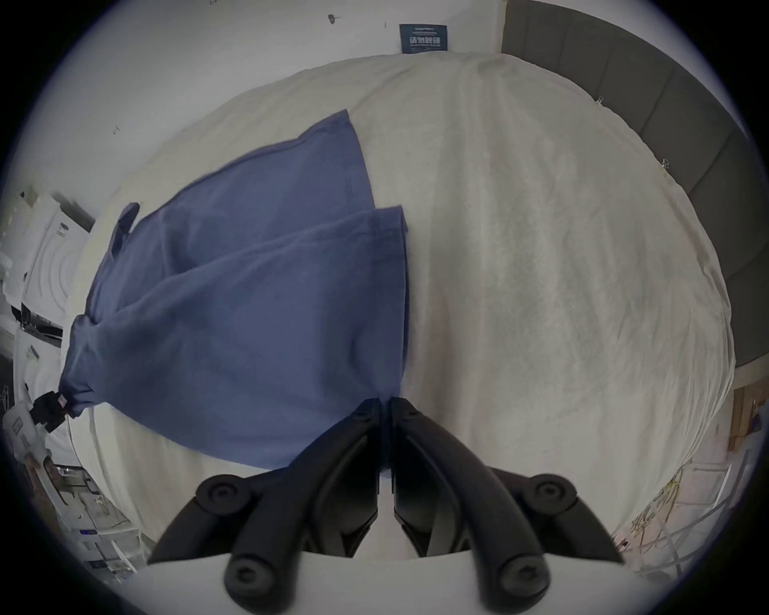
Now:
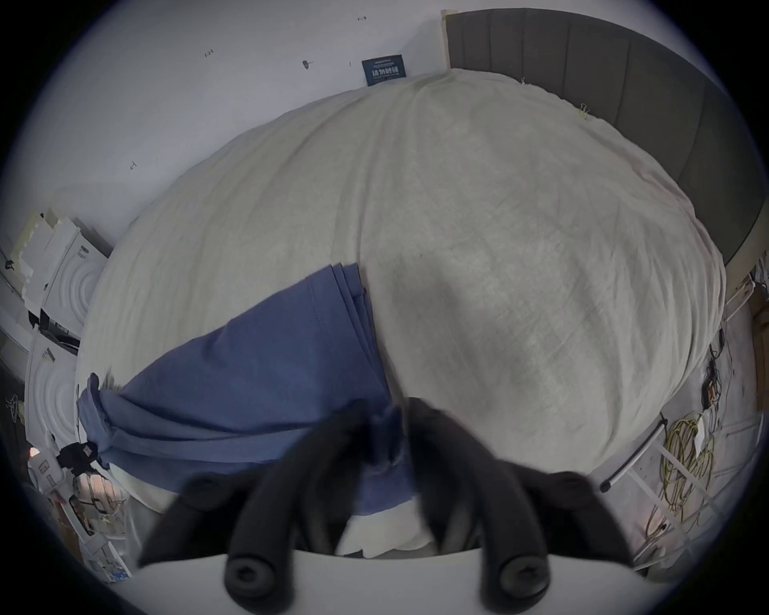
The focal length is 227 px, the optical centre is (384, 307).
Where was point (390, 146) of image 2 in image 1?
[491, 175]
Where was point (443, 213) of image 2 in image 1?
[572, 345]
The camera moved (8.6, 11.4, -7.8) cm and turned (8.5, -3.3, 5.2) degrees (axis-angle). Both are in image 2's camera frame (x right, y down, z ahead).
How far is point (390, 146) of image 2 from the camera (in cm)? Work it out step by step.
Same point in image 1: (491, 175)
Lens distortion: too large to triangulate
Estimated depth: about 25.1 cm
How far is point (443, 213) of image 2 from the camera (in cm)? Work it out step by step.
Same point in image 1: (572, 345)
Lens distortion: too large to triangulate
Estimated depth: about 18.5 cm
